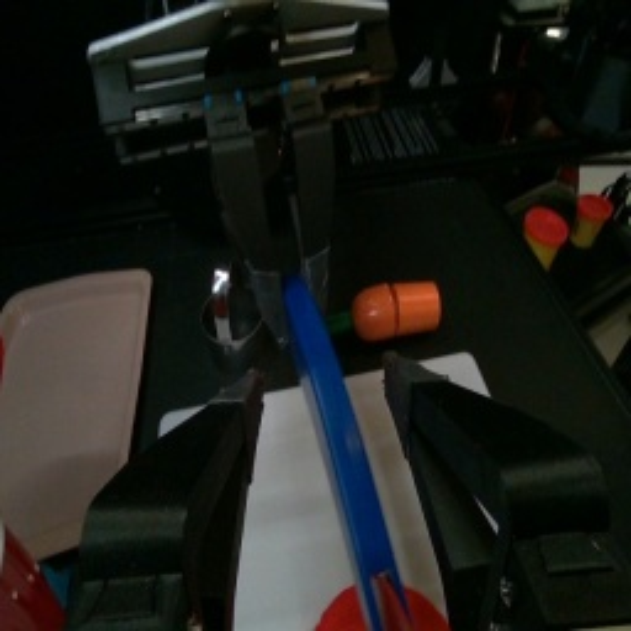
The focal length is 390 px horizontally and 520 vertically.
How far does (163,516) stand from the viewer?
0.070m

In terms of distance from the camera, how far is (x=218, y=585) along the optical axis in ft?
0.326

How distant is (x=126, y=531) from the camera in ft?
0.227

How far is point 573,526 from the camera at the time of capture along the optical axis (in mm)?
72

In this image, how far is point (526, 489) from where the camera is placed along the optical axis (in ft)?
0.236

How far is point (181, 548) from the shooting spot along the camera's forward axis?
0.069 meters

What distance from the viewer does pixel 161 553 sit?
69 mm

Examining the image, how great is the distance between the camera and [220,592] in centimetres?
9.8

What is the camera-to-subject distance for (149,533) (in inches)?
2.72
